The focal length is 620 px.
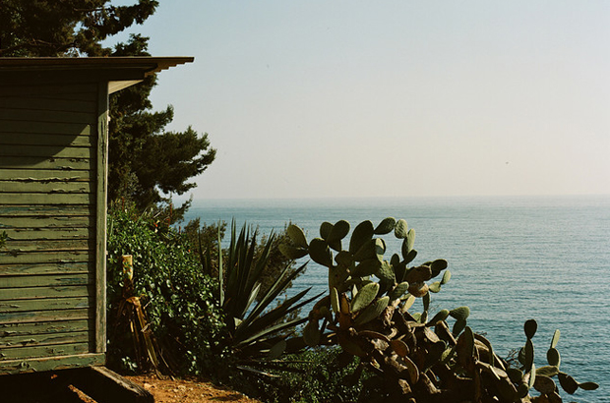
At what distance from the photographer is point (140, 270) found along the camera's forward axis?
22.1 ft

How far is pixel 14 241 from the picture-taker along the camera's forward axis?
4859 mm

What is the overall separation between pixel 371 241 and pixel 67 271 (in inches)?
97.9

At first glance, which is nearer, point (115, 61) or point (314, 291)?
point (115, 61)

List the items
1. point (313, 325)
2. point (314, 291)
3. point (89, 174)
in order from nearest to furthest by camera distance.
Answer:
1. point (313, 325)
2. point (89, 174)
3. point (314, 291)

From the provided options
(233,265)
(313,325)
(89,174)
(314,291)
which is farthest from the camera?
(314,291)

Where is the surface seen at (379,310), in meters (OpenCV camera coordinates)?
(0.50, 0.73, 4.14)

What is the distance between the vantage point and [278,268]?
19.6 meters

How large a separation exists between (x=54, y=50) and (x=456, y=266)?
54131 millimetres

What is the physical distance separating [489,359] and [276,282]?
12.2 ft

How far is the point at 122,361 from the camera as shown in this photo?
618 cm

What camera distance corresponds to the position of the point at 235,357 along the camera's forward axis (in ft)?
22.8

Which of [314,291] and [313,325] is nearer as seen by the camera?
[313,325]

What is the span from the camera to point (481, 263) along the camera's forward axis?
79.1 meters

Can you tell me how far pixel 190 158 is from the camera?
95.4ft

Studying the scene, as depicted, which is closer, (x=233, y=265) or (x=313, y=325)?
(x=313, y=325)

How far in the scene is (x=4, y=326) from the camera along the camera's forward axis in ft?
15.8

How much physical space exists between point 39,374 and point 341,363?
2809mm

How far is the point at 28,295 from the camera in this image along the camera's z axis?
487 cm

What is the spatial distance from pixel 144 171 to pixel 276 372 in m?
20.1

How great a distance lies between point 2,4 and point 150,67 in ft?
51.9

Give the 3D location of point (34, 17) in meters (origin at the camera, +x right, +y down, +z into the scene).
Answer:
(-7.93, -5.41, 18.05)

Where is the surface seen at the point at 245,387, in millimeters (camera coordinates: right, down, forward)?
(-642, 2012, 6637)
